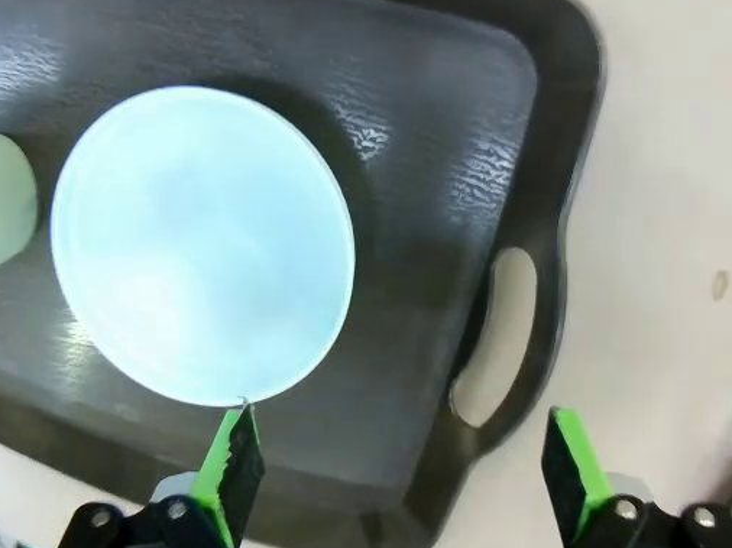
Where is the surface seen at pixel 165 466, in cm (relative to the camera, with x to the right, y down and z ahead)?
(-11.7, 11.1, 27.6)

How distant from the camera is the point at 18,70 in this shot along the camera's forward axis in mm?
207

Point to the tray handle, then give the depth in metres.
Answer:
(502, 334), 0.235 metres

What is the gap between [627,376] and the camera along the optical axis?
23.7cm

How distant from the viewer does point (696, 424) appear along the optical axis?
0.24m

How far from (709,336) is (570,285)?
8.6 centimetres

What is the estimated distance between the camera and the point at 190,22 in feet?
0.65

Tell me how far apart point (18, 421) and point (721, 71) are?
42.8 cm

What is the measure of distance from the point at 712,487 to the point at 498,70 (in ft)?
0.91

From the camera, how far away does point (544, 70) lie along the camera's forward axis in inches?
7.38

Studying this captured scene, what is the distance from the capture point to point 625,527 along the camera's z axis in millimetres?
85

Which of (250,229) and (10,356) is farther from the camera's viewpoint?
(10,356)

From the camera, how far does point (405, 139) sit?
0.21m

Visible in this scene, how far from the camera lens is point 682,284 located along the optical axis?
219 millimetres

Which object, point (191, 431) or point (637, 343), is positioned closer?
point (637, 343)

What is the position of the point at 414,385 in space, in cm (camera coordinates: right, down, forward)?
(2.3, 5.3, 24.5)

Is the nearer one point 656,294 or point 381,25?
point 381,25

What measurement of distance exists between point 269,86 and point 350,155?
4.4cm
